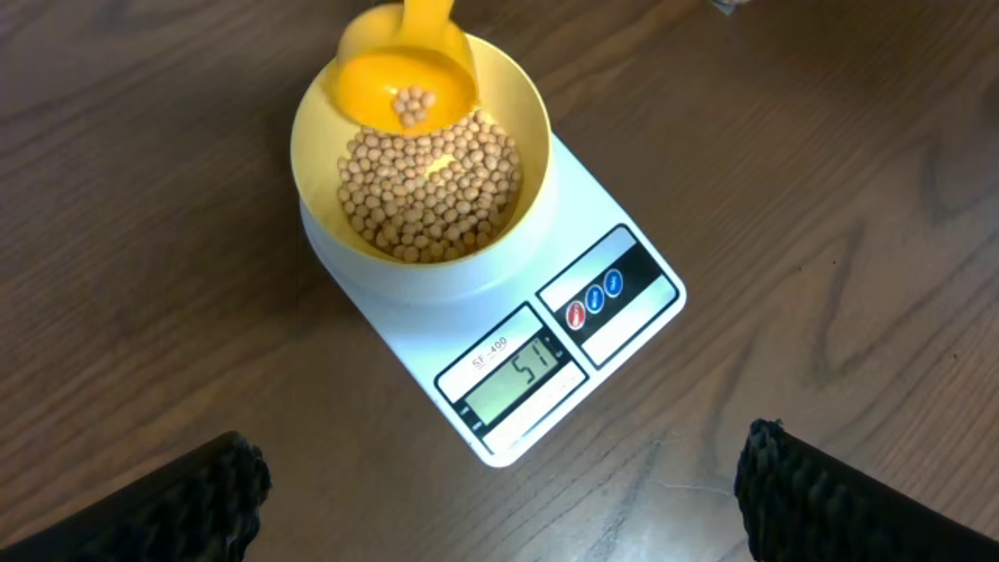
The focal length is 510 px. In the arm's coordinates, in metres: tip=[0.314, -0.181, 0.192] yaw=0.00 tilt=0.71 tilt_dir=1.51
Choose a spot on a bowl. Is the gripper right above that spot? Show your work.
Bowl: at (403, 281)
Spot straight below the gripper: (481, 429)
Error right in the picture ≈ -0.038 m
Error up in the picture ≈ 0.067 m
Picture right, in the arm's axes = (cos(yaw), sin(yaw)) = (cos(0.00), sin(0.00)) = (1.000, 0.000)
Picture up, in the arm's axes = (-sin(yaw), cos(yaw)) = (0.000, 1.000)
Move = error right × picture right + error up × picture up = -0.038 × (1.000, 0.000) + 0.067 × (0.000, 1.000) = (-0.038, 0.067) m
New position = tip + move = (0.314, -0.181) + (-0.038, 0.067) = (0.276, -0.114) m
Length of the move = √((-0.038)² + 0.067²) = 0.077 m
Lined up (within 0.02 m)? 0.077 ≥ 0.02, so no
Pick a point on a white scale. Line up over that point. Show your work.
White scale: at (508, 352)
Spot straight below the gripper: (481, 429)
Error right in the picture ≈ 0.014 m
Error up in the picture ≈ 0.041 m
Picture right, in the arm's axes = (cos(yaw), sin(yaw)) = (cos(0.00), sin(0.00)) = (1.000, 0.000)
Picture up, in the arm's axes = (-sin(yaw), cos(yaw)) = (0.000, 1.000)
Move = error right × picture right + error up × picture up = 0.014 × (1.000, 0.000) + 0.041 × (0.000, 1.000) = (0.014, 0.041) m
New position = tip + move = (0.314, -0.181) + (0.014, 0.041) = (0.328, -0.140) m
Length of the move = √(0.014² + 0.041²) = 0.043 m
Lined up before the move (within 0.02 m)? 0.043 ≥ 0.02, so no
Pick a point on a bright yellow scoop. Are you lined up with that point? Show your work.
Bright yellow scoop: at (403, 46)
Spot straight below the gripper: (481, 429)
Error right in the picture ≈ -0.040 m
Error up in the picture ≈ 0.166 m
Picture right, in the arm's axes = (cos(yaw), sin(yaw)) = (cos(0.00), sin(0.00)) = (1.000, 0.000)
Picture up, in the arm's axes = (-sin(yaw), cos(yaw)) = (0.000, 1.000)
Move = error right × picture right + error up × picture up = -0.040 × (1.000, 0.000) + 0.166 × (0.000, 1.000) = (-0.040, 0.166) m
New position = tip + move = (0.314, -0.181) + (-0.040, 0.166) = (0.274, -0.015) m
Length of the move = √((-0.040)² + 0.166²) = 0.171 m
Lined up (within 0.02 m)? 0.171 ≥ 0.02, so no
